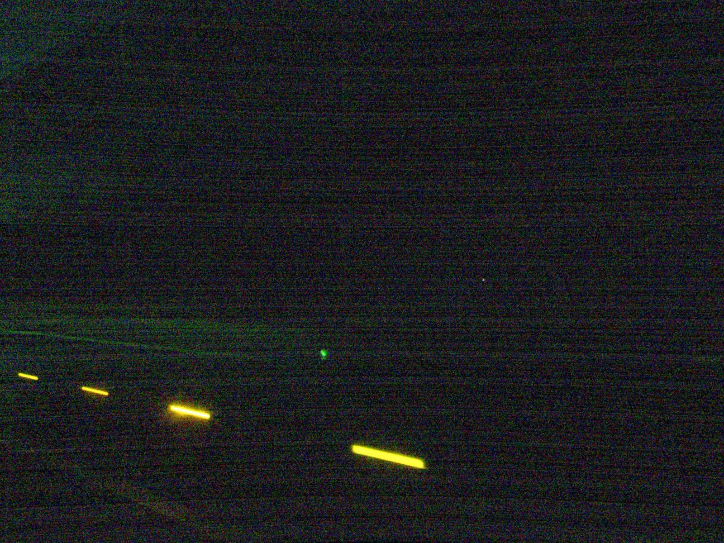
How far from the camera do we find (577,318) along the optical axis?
6.15 feet

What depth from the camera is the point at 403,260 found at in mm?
2386

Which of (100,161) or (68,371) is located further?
(68,371)

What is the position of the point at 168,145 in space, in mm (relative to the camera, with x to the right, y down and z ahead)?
(-1499, -936, 3510)

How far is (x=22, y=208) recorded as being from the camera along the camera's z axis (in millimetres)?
4926

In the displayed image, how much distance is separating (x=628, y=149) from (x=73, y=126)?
4.74 meters

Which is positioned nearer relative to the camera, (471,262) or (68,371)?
(471,262)

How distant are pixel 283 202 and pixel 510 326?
157 cm

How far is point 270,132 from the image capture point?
288 cm

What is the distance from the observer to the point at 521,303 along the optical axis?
204 centimetres

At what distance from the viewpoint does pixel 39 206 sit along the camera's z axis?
184 inches

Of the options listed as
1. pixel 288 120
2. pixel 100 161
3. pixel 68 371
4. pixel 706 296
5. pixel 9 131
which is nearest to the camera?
pixel 706 296

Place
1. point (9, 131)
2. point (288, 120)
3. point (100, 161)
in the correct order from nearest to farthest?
point (288, 120) < point (100, 161) < point (9, 131)

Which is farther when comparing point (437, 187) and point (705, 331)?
point (437, 187)

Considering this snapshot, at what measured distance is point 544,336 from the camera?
1925mm

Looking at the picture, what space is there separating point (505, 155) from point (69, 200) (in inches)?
163

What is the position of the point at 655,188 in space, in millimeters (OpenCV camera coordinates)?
(1164, -317, 1726)

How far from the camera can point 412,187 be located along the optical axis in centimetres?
223

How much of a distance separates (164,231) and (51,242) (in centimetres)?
180

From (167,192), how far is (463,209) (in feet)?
7.85

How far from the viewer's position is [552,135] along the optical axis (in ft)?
6.37

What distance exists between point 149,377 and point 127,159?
1.76 meters

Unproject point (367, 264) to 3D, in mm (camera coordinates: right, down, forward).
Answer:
(33, -37, 2380)
